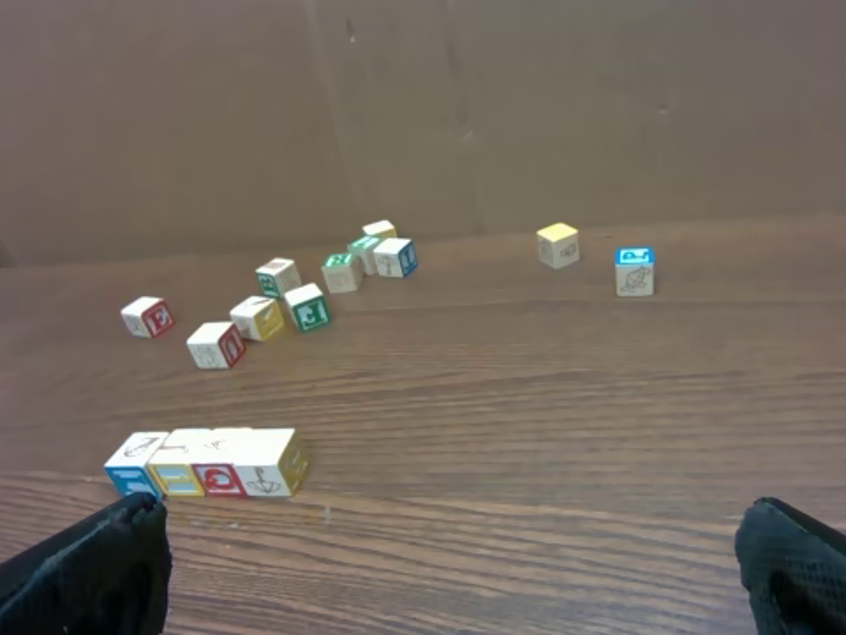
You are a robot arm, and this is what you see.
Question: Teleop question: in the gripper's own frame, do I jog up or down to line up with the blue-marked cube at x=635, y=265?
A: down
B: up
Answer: A

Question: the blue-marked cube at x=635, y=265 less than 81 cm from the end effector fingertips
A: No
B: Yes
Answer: B

